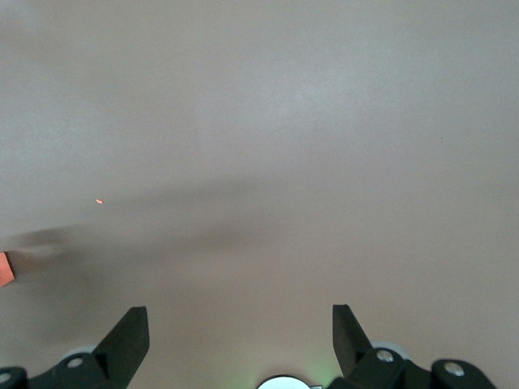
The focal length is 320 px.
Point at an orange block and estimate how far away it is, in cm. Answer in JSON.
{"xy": [6, 271], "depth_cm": 66.7}
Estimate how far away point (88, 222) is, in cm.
66.6
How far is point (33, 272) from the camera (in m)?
0.693
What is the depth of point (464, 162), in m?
0.624
